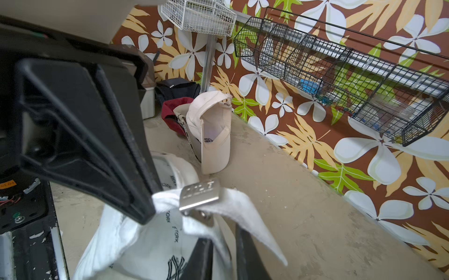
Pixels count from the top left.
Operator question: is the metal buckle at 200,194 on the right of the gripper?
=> No
